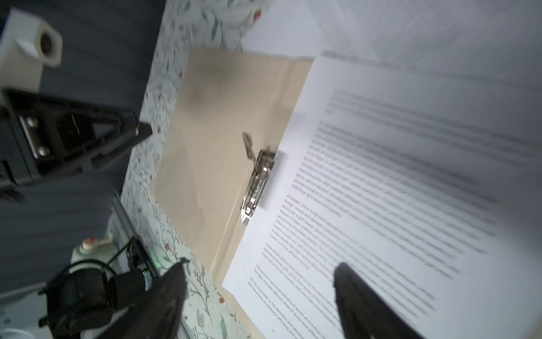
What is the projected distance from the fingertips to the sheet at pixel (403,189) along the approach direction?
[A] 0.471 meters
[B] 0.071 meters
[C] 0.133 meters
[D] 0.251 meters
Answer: [B]
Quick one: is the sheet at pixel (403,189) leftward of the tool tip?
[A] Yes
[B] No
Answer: [B]
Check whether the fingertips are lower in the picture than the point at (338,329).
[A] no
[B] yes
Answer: [A]
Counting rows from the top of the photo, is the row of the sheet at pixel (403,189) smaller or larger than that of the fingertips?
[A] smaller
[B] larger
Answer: [A]
